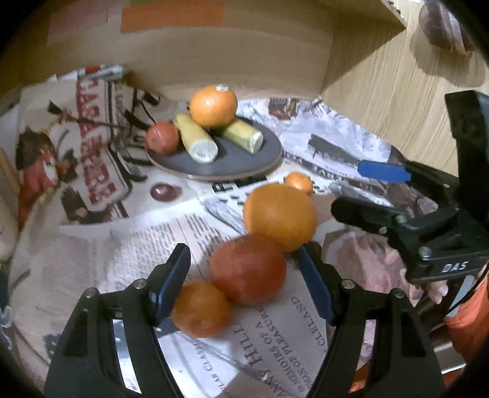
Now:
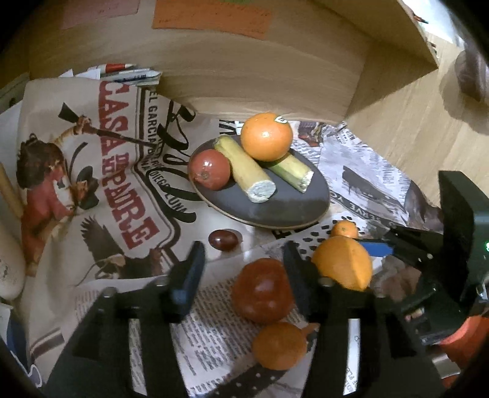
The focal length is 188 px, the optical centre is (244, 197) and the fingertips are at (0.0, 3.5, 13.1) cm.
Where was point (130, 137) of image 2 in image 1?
[102, 121]
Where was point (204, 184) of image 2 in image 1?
[155, 150]
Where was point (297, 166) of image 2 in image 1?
[244, 129]
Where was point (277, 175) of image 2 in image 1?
[229, 140]
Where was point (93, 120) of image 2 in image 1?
[72, 111]
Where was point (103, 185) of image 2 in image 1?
[82, 162]
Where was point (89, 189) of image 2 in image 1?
[70, 166]
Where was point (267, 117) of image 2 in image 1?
[210, 88]
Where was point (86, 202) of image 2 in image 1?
[67, 177]
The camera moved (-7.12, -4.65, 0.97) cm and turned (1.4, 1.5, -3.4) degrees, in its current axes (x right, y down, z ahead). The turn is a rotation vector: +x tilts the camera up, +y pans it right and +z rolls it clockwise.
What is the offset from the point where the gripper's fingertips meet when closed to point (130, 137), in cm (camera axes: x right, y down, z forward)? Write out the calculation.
Match in image 1: (102, 121)
Lens distortion: too large to triangulate
Depth ≈ 19.4 cm
Right of the camera ≈ -14.1 cm
Down from the camera ≈ -7.5 cm
From the fingertips = (right, down, depth) − fingertips = (-14.1, -7.5, 19.4) − (0.0, 3.5, 13.1) = (-14.1, -11.0, 6.3) cm
If I closed now, would that point be between the fingertips? no
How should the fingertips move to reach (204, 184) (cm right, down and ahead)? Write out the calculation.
Match in image 1: (155, 150)
Lens distortion: too large to triangulate
Depth ≈ 20.1 cm
Right of the camera = (x − centre x) × depth / focal length = (204 − 244) × 20.1 / 188 = -4.3 cm
Down from the camera = (y − centre y) × depth / focal length = (184 − 197) × 20.1 / 188 = -1.4 cm
From the fingertips = (right, down, depth) − fingertips = (-4.3, -1.4, 20.1) − (0.0, 3.5, 13.1) = (-4.3, -4.9, 7.0) cm
If I closed now, would that point be between the fingertips? no
